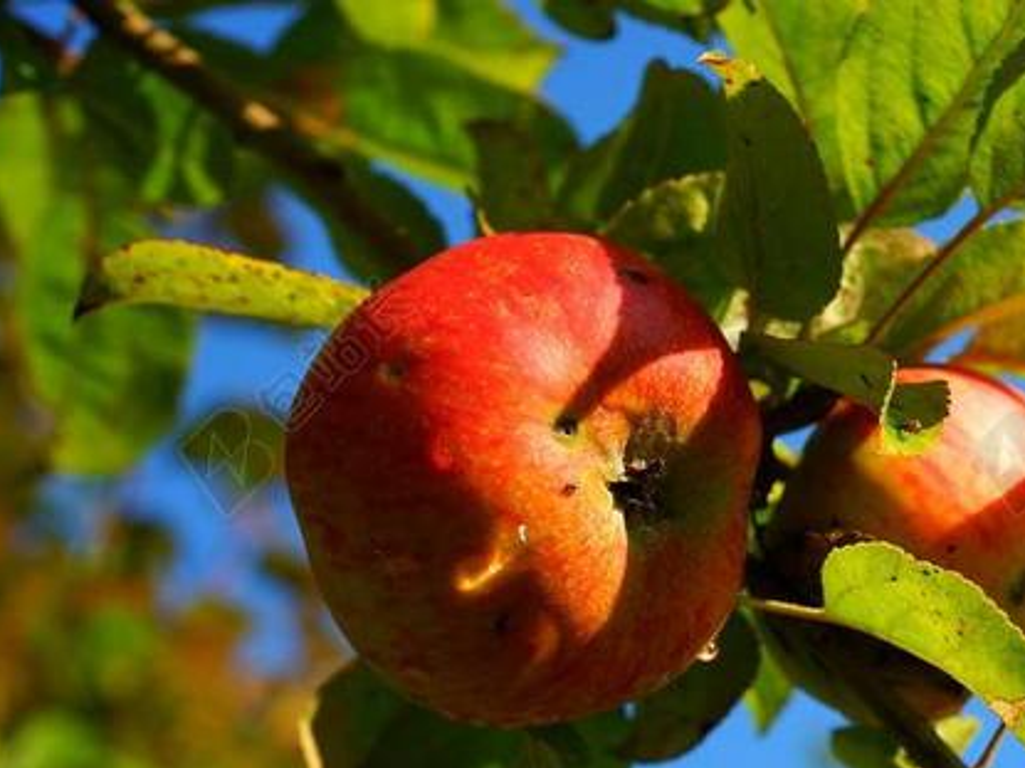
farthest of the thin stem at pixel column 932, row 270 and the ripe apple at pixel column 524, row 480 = the thin stem
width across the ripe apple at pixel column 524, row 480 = 7 cm
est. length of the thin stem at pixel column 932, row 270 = 3 cm
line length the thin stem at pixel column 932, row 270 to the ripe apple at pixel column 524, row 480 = 9 cm
